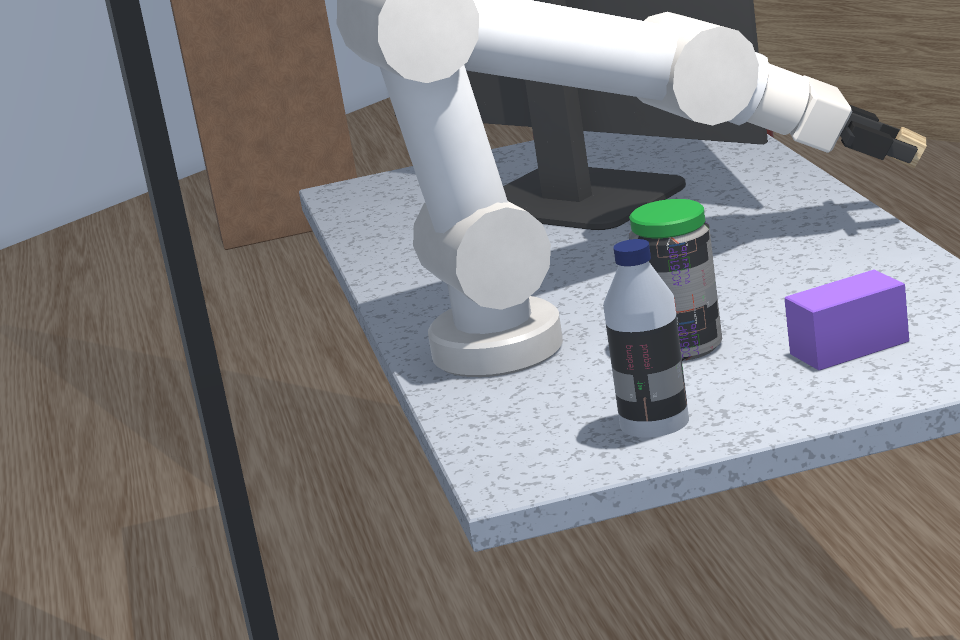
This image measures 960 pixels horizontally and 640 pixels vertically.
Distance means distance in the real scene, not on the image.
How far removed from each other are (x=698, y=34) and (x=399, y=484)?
5.560 ft

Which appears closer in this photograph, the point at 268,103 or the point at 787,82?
the point at 787,82

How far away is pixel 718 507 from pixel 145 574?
3.181ft

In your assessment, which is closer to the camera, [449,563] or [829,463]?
[829,463]

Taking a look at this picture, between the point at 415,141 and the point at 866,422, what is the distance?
18.95 inches

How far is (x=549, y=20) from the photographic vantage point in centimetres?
179.6

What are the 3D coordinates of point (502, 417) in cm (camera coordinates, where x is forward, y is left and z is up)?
(173.1, -2.0, -8.8)

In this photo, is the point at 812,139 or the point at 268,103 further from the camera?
the point at 268,103

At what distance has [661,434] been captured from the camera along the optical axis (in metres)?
1.644

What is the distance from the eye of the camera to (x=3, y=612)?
3208 mm

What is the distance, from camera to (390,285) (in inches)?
82.78

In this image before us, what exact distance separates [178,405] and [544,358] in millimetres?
2216

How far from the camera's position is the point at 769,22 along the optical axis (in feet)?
16.503

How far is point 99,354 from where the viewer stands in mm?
4285

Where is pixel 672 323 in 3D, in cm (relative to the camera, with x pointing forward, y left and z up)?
(162.2, -16.2, -0.3)

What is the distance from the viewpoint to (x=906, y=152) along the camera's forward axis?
78.20 inches

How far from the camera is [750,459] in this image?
1.592 metres
